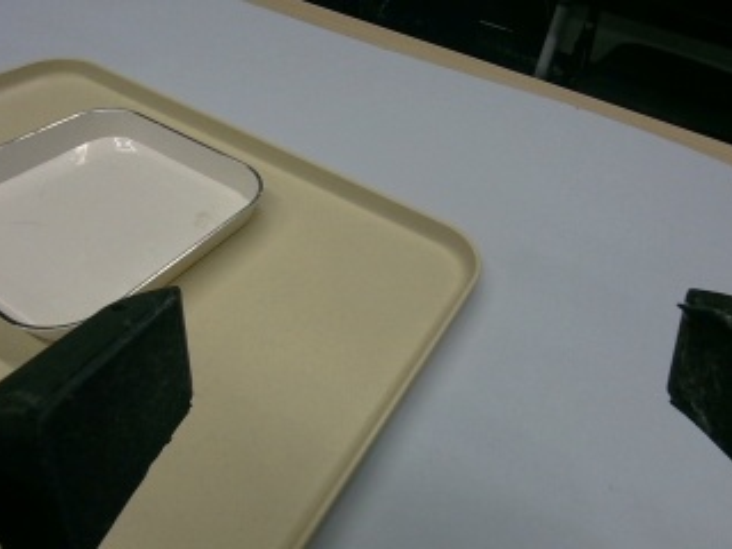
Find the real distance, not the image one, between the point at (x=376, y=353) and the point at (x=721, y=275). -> 23.7 centimeters
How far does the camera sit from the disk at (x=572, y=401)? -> This photo doesn't show any disk.
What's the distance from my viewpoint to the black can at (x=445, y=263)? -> I can't tell, because I don't see any black can.
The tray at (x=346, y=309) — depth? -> 26.1 centimeters
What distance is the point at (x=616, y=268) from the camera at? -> 30.5 centimeters
